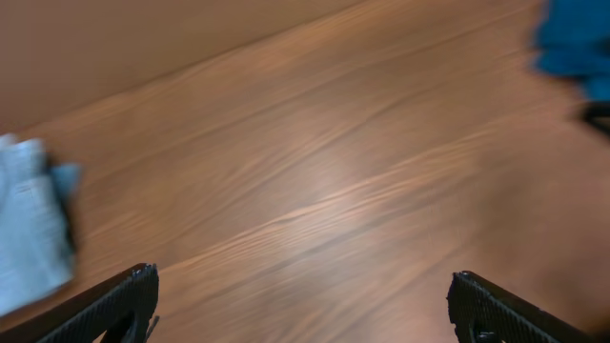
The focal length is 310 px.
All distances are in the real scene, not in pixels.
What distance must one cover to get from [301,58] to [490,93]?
15.38 inches

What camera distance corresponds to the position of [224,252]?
1.727 feet

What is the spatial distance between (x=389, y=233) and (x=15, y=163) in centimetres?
60.8

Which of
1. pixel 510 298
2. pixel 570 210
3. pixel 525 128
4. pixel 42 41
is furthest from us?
pixel 525 128

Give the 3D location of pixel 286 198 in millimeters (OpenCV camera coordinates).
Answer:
(-35, 47, 555)

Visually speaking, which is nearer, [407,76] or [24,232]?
[24,232]

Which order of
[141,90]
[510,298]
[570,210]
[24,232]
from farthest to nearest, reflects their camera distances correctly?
[141,90] → [570,210] → [24,232] → [510,298]

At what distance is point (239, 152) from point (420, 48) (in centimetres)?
44.1

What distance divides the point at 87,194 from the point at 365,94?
0.561 meters

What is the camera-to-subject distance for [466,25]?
2.215ft

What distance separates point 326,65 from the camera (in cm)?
64.7

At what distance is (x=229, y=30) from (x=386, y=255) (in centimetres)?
52.3

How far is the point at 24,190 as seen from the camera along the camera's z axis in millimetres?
460

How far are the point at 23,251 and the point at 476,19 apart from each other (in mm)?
934

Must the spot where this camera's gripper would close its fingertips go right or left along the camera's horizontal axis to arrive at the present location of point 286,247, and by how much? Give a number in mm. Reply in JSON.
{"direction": "left", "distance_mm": 33}

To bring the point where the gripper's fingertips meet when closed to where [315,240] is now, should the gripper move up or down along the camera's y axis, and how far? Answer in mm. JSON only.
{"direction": "down", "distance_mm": 83}

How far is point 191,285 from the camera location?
1.674ft

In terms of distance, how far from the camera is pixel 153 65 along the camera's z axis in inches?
24.18

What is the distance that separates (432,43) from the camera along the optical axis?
2.167ft

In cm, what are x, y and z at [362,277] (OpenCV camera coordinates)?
(9.3, 17.4, 50.9)

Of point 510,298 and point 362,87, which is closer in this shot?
point 510,298

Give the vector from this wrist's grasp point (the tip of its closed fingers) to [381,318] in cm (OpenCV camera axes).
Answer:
(12.1, 19.9, 39.4)

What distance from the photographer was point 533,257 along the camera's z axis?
1.690 feet

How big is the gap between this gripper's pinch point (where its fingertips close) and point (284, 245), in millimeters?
444

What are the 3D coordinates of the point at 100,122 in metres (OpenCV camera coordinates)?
(-0.411, -0.100, 0.613)

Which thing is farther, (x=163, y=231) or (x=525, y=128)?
(x=525, y=128)

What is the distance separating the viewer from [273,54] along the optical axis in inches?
25.91
